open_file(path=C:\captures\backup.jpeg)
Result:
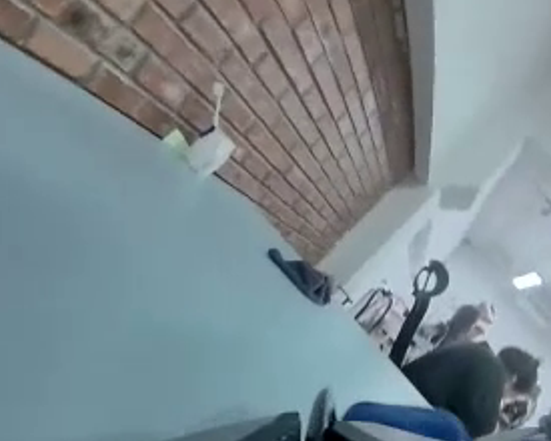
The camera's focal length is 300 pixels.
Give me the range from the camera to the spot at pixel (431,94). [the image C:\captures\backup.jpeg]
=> Estimated at 92.3 centimeters.
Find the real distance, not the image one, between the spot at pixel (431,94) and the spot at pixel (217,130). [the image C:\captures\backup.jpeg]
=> Estimated: 74.4 centimeters.
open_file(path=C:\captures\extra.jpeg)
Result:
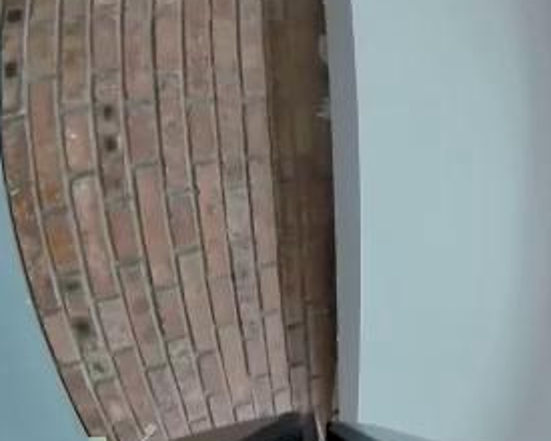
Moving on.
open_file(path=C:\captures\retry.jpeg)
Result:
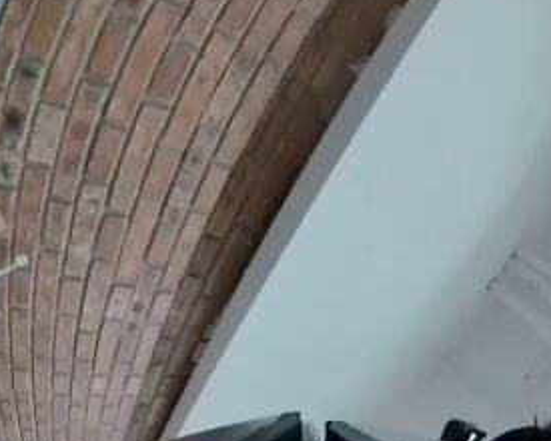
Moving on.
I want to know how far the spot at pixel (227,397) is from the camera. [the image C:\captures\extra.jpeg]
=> Depth: 69.7 centimeters.
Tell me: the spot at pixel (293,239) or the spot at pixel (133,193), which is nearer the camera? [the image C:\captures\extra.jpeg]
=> I'd say the spot at pixel (133,193).
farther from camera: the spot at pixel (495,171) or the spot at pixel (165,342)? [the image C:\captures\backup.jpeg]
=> The spot at pixel (495,171), I'd say.
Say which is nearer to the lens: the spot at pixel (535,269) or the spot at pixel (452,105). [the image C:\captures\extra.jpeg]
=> Should be the spot at pixel (452,105).
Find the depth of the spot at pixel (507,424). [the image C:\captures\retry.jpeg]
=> Its depth is about 118.3 centimeters.
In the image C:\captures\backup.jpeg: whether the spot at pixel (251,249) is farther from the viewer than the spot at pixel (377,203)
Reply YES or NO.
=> NO.
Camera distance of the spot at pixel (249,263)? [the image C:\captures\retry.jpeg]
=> The depth is 84.7 centimeters.
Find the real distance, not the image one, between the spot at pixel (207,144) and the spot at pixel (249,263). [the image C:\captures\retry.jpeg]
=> That's roughly 34.9 centimeters.
